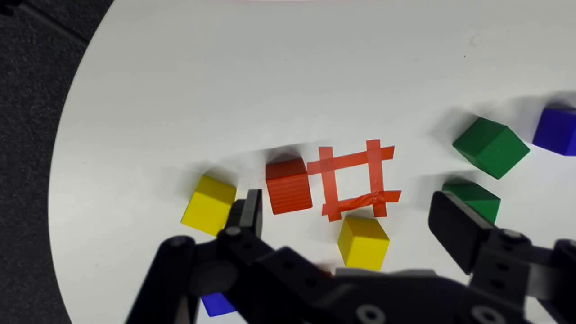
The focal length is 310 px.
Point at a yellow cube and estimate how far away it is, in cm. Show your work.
Location: (204, 217)
Edge pixels: (200, 230), (219, 181)
Size in pixels = √((219 − 200)² + (230 − 181)²) = 53 px
True size ≈ 6.5 cm
Distance from the camera = focal length × true size ÷ size in pixels = 310 × 6.5 ÷ 53 = 38.0 cm
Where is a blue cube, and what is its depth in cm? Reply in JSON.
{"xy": [555, 137], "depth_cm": 38.6}
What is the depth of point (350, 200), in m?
0.432
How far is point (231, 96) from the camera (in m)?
0.374
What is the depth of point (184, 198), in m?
0.417
